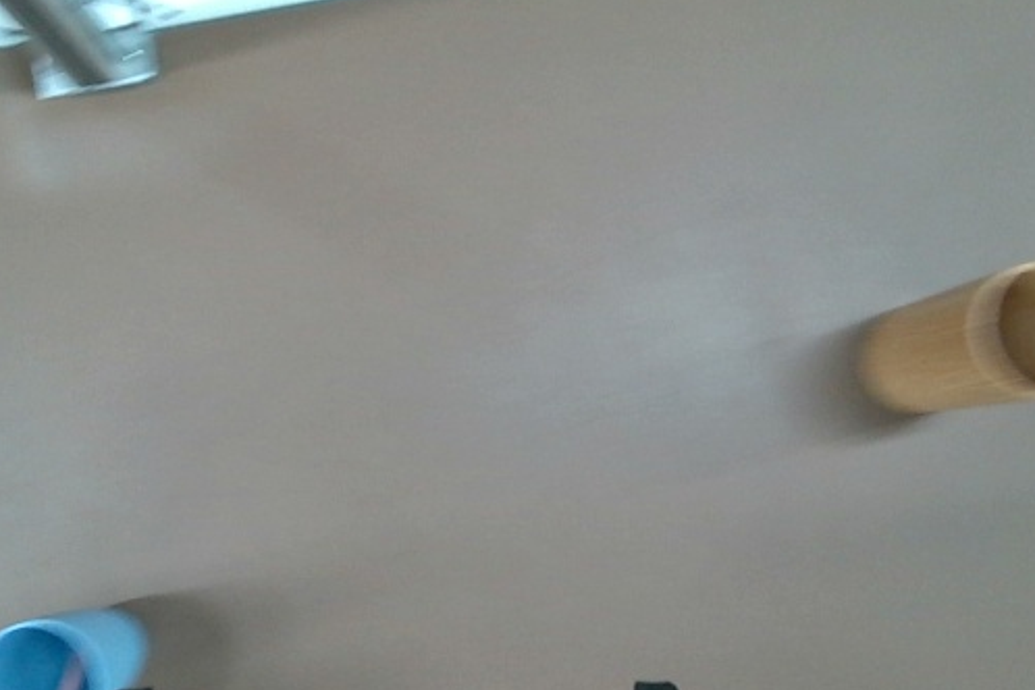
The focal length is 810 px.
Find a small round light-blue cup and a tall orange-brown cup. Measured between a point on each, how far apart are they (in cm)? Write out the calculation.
Small round light-blue cup: pixel (15, 672), depth ≈ 49.8 cm
Tall orange-brown cup: pixel (1021, 331), depth ≈ 52.9 cm
Gap across the image ≈ 68.5 cm
Depth gap = 52.9 - 49.8 = 3.1 cm
Distance = √(gap across the image² + depth gap²) = √(68.5² + 3.1²) = 68.6 cm
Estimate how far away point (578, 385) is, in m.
0.571
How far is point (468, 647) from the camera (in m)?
0.559
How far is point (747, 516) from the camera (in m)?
0.565
